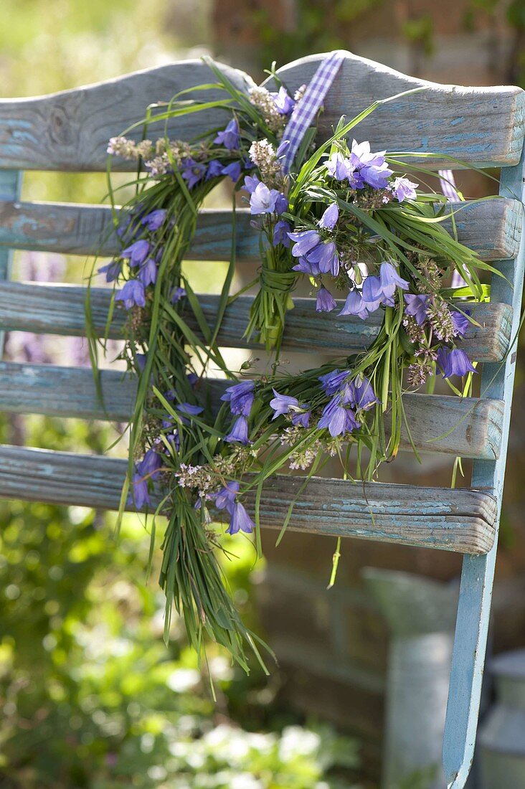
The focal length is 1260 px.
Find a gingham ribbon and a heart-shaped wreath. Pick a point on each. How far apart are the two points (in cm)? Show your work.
Gingham ribbon: at (310, 107), depth: about 84.5 cm
Heart-shaped wreath: at (272, 409), depth: about 81.3 cm
Difference across the image: about 20.3 cm
Depth difference = 84.5 - 81.3 = 3.2 cm
Distance = sqrt(difference across the image^2 + depth difference^2) = sqrt(20.3^2 + 3.2^2) = 20.6 cm
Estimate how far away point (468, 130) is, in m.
0.814
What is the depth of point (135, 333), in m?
0.897
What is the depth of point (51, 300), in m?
0.971
